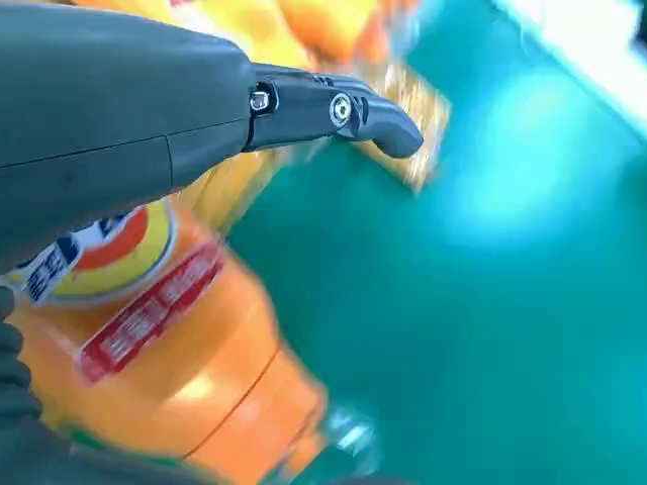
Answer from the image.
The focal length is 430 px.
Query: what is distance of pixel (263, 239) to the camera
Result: The camera is 247 millimeters from pixel (263, 239).
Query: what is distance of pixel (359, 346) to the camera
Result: The camera is 244 millimeters from pixel (359, 346).
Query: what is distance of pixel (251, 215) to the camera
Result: The camera is 250 millimeters from pixel (251, 215).
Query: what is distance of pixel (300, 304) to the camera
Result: The camera is 239 millimeters from pixel (300, 304).
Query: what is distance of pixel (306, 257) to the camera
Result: The camera is 256 millimeters from pixel (306, 257).
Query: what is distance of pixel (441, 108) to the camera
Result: The camera is 413 millimeters from pixel (441, 108).
